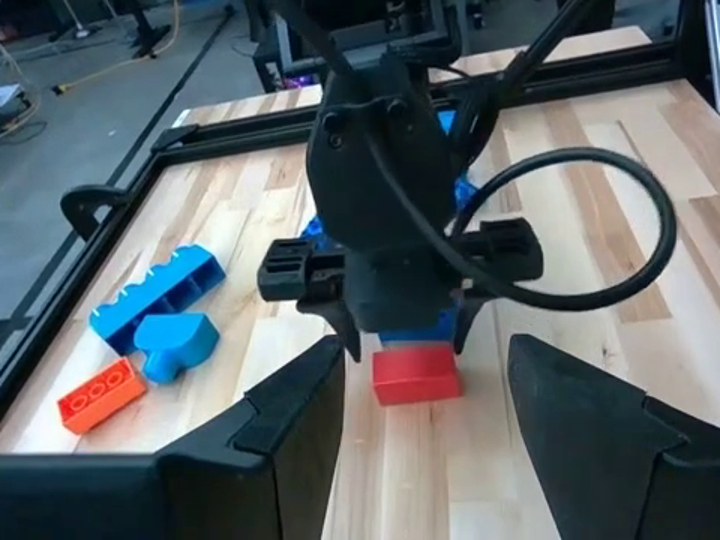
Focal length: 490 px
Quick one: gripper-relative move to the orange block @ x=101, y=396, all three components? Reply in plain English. Relative to the jaws and in their own frame, the orange block @ x=101, y=396 is 246 mm left, 180 mm down and 248 mm forward.
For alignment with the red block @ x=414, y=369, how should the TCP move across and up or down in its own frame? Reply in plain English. In the gripper's own frame, pointing the fingers straight at the red block @ x=414, y=369 calls for a shift of 14 mm right and 130 mm down.
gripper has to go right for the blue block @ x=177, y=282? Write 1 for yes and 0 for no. 0
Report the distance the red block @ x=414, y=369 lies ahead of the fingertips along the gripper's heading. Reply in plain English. In the gripper's forward direction, the gap from the tips to the red block @ x=414, y=369 measures 212 mm.
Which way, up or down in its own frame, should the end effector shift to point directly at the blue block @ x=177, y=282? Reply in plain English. To aim directly at the blue block @ x=177, y=282, the end effector must shift, in its own frame, down.
